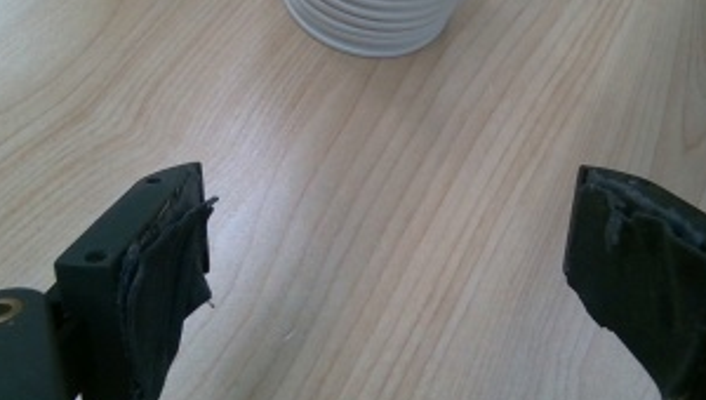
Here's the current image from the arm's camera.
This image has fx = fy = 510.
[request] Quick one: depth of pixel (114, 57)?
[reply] 7.1 inches, roughly.
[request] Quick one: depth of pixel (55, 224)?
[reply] 6.1 inches, roughly.
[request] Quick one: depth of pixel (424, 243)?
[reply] 6.8 inches, roughly.
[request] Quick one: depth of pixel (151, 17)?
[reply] 7.4 inches, roughly.
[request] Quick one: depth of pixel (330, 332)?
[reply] 6.2 inches, roughly.
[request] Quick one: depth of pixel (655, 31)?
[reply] 9.1 inches, roughly.
